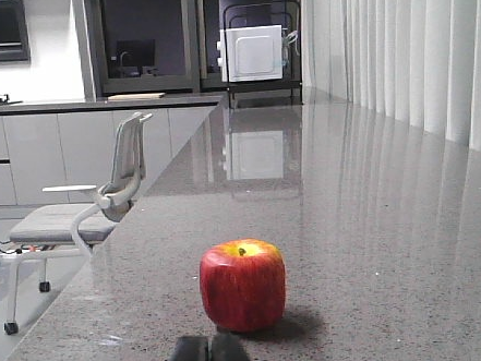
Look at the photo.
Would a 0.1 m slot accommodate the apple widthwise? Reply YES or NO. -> YES
